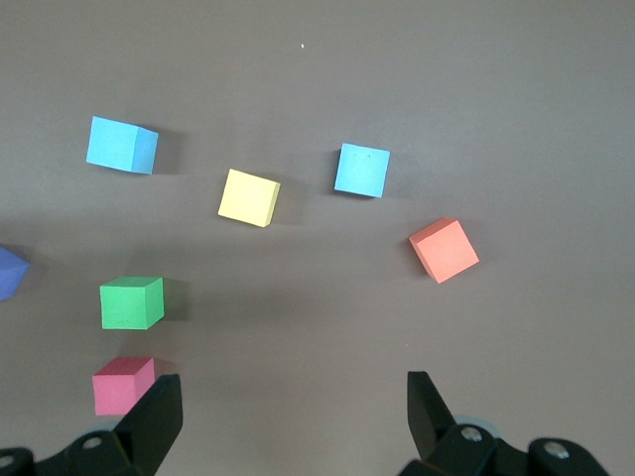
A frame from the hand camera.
width of the light blue block at (x=120, y=146) in scene: 6 centimeters
width of the orange cube in scene: 6 centimeters
lens-to-light blue block at (x=120, y=146) distance: 48 centimeters
